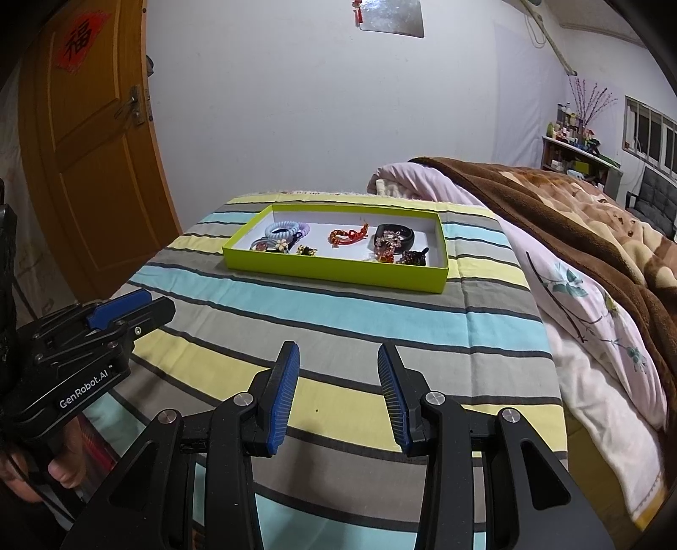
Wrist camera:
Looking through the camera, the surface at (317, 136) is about 122.2cm away.
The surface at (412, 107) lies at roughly 120.9cm from the camera.
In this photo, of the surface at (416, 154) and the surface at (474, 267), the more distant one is the surface at (416, 154).
